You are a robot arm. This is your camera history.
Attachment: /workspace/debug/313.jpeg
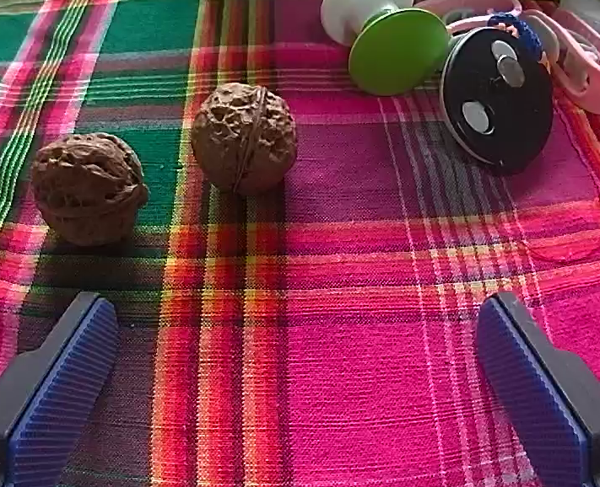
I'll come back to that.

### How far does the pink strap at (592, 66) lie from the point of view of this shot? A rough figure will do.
roughly 15 cm

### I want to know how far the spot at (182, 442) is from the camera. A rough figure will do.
roughly 11 cm

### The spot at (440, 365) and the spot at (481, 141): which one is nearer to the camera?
the spot at (440, 365)

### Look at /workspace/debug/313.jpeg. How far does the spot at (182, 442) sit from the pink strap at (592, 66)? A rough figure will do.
roughly 17 cm

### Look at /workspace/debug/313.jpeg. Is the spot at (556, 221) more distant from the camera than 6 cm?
yes

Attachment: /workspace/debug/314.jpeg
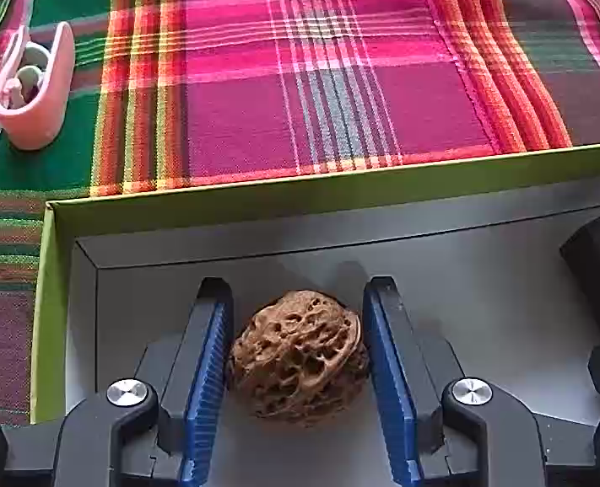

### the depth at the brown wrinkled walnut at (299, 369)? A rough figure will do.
roughly 10 cm

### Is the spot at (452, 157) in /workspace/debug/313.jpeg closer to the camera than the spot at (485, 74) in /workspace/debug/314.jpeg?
yes

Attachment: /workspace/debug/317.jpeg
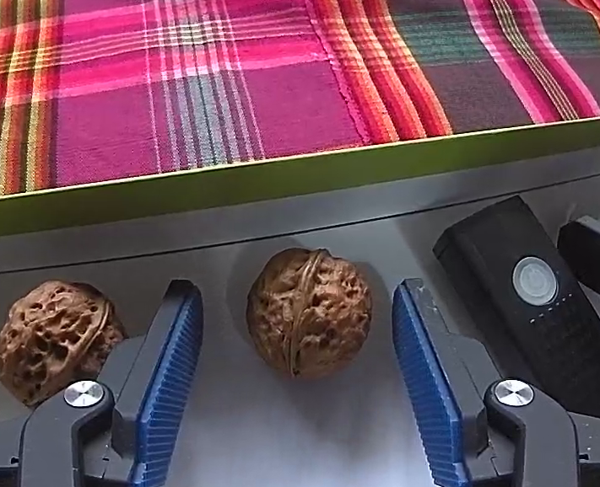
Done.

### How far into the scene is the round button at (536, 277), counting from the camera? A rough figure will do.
roughly 12 cm

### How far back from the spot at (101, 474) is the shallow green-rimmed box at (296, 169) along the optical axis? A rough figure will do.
roughly 5 cm

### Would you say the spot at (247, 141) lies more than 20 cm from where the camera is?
no

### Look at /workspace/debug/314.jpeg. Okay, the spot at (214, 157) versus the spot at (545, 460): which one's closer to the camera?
the spot at (545, 460)

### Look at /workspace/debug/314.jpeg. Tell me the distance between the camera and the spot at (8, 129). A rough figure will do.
roughly 14 cm

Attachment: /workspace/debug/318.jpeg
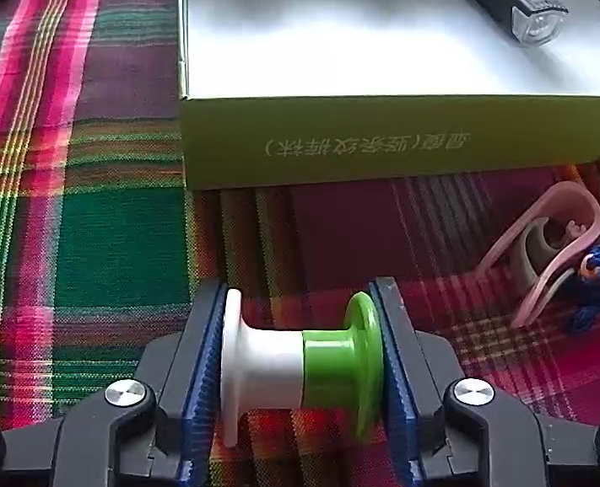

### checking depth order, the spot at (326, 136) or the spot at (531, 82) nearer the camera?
the spot at (326, 136)

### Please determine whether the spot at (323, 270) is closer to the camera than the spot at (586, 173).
yes

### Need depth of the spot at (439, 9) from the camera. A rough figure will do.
roughly 21 cm

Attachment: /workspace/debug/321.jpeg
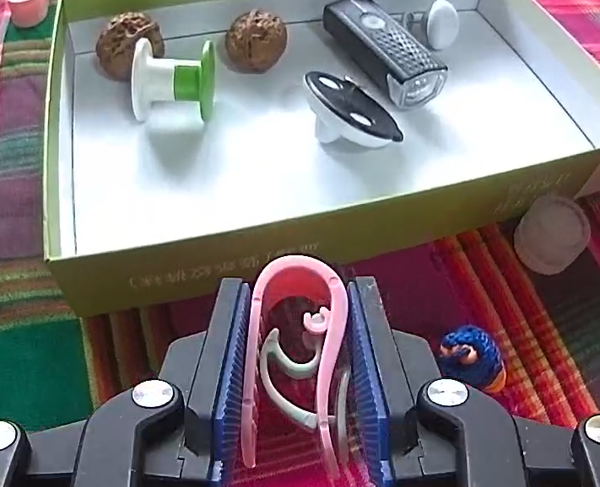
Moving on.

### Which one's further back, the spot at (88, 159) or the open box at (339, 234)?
the spot at (88, 159)

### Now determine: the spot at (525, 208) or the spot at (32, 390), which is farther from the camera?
the spot at (525, 208)

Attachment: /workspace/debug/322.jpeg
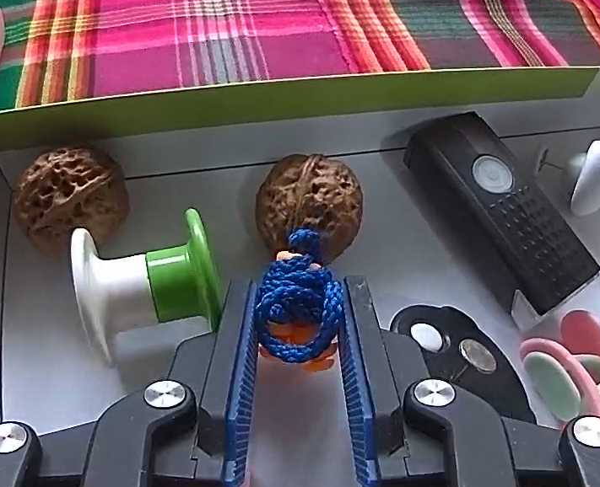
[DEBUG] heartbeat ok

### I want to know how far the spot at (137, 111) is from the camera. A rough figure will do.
roughly 13 cm

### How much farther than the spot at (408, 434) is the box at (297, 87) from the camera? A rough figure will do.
roughly 6 cm

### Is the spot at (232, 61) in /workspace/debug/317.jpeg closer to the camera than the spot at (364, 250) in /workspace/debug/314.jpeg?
no

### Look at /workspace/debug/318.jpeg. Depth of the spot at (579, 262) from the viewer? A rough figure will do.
roughly 13 cm

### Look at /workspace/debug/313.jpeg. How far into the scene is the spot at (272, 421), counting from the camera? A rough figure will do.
roughly 11 cm

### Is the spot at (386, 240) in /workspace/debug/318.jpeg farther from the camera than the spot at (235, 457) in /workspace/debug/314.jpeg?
yes

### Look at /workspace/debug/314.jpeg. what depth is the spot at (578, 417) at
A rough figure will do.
roughly 12 cm

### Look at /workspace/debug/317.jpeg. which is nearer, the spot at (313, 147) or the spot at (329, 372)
the spot at (329, 372)

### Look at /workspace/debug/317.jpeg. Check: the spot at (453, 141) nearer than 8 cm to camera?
no

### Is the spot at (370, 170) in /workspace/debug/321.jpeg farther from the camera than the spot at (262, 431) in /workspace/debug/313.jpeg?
yes

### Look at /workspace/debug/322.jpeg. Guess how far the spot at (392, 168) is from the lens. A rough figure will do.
roughly 16 cm

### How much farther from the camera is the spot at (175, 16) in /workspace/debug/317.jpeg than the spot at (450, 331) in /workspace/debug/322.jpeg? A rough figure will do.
6 cm

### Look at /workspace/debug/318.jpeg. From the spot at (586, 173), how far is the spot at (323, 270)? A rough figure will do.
roughly 11 cm

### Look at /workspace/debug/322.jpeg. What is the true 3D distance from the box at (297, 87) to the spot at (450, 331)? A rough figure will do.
roughly 7 cm

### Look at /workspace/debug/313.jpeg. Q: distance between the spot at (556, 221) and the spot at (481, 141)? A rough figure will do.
roughly 3 cm

